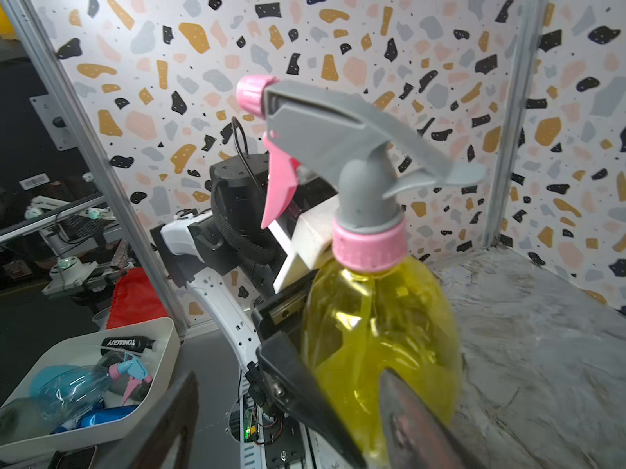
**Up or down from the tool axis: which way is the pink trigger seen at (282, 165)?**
up

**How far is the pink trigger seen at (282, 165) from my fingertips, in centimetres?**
8.6

